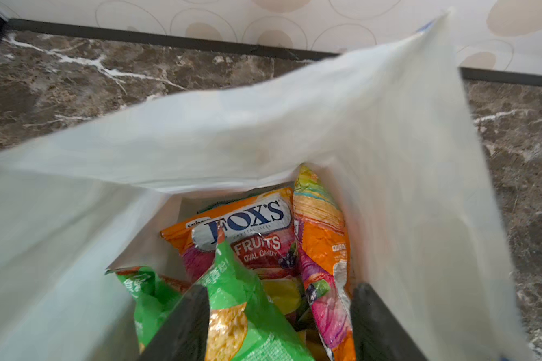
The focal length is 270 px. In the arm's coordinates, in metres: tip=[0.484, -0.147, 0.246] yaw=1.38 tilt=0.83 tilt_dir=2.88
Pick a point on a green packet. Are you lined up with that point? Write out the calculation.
Green packet: pixel (251, 346)
Where the gripper would land if lowered vertically: (263, 281)
Offset right in the image ≈ -0.008 m
Offset up in the image ≈ -0.029 m
Image right, in the arm's axes = (cos(yaw), sin(yaw)) = (cos(1.38), sin(1.38)) = (0.190, 0.982)
Image up, in the arm's axes = (-sin(yaw), cos(yaw)) = (-0.982, 0.190)
Move = offset right × image right + offset up × image up = -0.008 × (0.190, 0.982) + (-0.029) × (-0.982, 0.190) = (0.027, -0.013) m
Goal = tip + move = (0.484, -0.147) + (0.027, -0.013) = (0.511, -0.160) m
Distance to move = √(0.027² + (-0.013)²) = 0.030 m
Lined up (within 0.02 m)? 0.030 ≥ 0.02, so no
